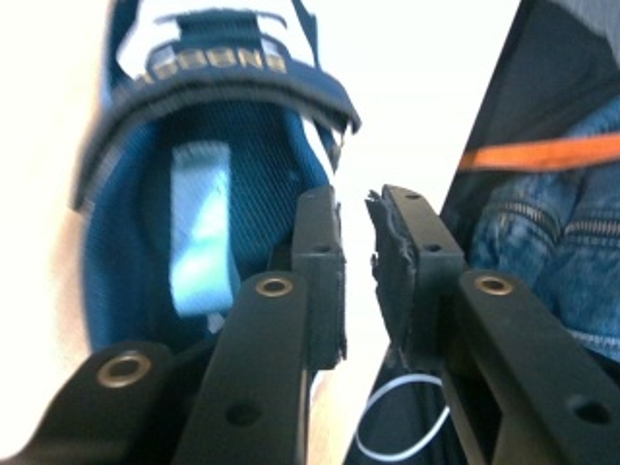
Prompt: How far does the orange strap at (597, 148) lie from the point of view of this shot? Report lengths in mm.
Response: 233 mm

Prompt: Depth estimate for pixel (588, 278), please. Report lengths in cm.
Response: 20.0 cm

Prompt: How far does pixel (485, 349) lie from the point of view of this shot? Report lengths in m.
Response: 0.064 m

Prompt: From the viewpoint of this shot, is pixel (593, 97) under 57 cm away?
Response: yes

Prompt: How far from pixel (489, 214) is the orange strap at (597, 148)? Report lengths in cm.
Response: 7.1 cm

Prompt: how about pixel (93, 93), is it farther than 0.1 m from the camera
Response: yes

